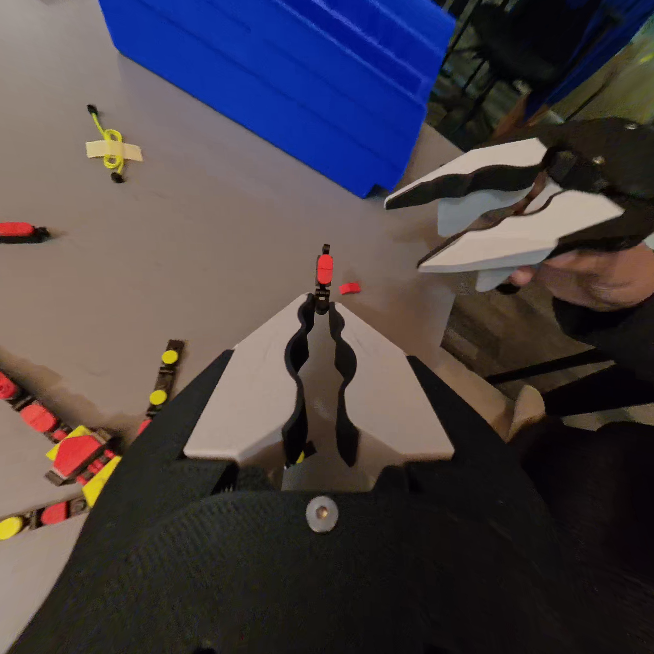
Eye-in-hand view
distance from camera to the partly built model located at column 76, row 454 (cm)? 12.6
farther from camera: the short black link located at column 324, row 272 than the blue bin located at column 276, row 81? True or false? False
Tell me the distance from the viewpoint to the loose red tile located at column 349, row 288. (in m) 0.236
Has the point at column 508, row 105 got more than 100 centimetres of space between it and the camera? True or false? True
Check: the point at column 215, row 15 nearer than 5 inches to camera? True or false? False
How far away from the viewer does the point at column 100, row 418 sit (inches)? 5.9
